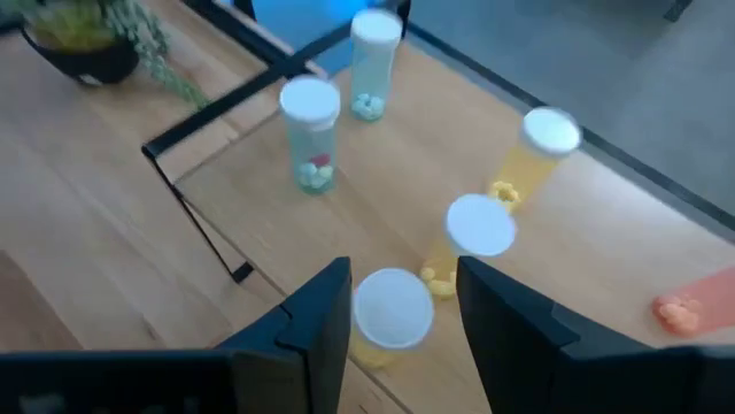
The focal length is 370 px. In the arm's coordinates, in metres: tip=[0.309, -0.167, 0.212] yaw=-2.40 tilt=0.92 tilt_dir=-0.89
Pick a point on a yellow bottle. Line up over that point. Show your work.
Yellow bottle: at (393, 311)
Going straight down, the gripper lands at: (402, 291)
Gap right in the picture: about -0.003 m
Gap up in the picture: about -0.007 m
Picture right, in the arm's axes = (cos(yaw), sin(yaw)) = (cos(-2.40), sin(-2.40)) = (-0.737, -0.675)
Picture up, in the arm's axes = (-sin(yaw), cos(yaw)) = (0.675, -0.737)
Move = gap right * picture right + gap up * picture up = -0.003 * (-0.737, -0.675) + (-0.007) * (0.675, -0.737) = (-0.003, 0.007) m
Target = tip + move = (0.309, -0.167) + (-0.003, 0.007) = (0.306, -0.160) m
Distance to move = sqrt((-0.003)^2 + 0.007^2) = 0.008 m
Lined up to begin with (within 0.02 m)? 0.008 < 0.02, so yes
